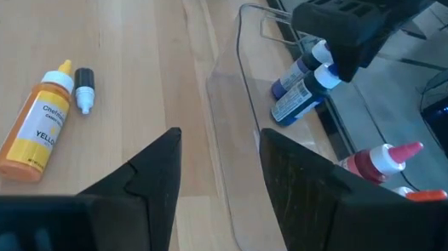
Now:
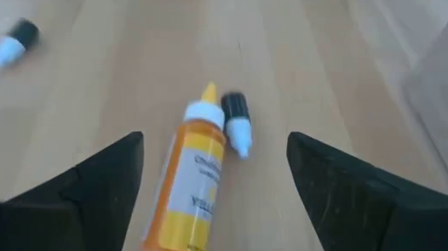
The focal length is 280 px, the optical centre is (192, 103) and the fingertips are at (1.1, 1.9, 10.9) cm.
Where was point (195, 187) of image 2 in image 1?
[41, 125]
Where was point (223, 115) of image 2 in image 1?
[73, 83]
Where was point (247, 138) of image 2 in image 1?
[90, 101]
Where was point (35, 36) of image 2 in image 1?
out of view
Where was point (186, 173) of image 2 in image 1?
[35, 115]
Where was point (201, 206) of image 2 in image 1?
[43, 137]
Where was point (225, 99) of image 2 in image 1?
[77, 72]
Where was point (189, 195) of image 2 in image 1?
[35, 129]
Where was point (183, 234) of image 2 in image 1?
[27, 153]
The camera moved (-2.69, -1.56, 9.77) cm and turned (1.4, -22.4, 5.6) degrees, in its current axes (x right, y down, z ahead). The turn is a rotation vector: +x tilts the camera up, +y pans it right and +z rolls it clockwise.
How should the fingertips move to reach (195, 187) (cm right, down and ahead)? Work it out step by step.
Match in image 1: (41, 125)
Lens distortion: small
Corrected for the turn = (41, 125) rotated by (-1.4, 22.4, -5.6) degrees = (165, 137)
Shift in y = 137 - 187 = -50 px
Pixels from centre = 137 - 103 = 34 px
Depth = (focal length × move down - pixels from centre × move ahead) / shift = (280 × (-1.56) - 34 × 9.77) / (-50) = (-436.8 - 332.18) / (-50) = -768.98 / (-50) = 15.4 cm
Right of the camera = (x - centre x) × depth / focal length = (195 - 192) × 15.4 / 280 = 0.2 cm
Down from the camera = (y - centre y) × depth / focal length = (187 - 103) × 15.4 / 280 = 4.6 cm
From the fingertips = (right, down, depth) - fingertips = (0.2, 4.6, 15.4) - (1.1, 1.9, 10.9) = (-0.9, 2.7, 4.5) cm
Between the fingers? no
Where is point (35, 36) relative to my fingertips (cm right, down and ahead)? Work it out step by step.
Match in image 1: out of view, so can't triangulate
Depth ≈ 25.2 cm
Right of the camera ≈ -14.3 cm
Down from the camera ≈ -6.1 cm
From the fingertips = (right, down, depth) - fingertips = (-14.3, -6.1, 25.2) - (1.1, 1.9, 10.9) = (-15.4, -8.0, 14.3) cm
Between the fingers? no
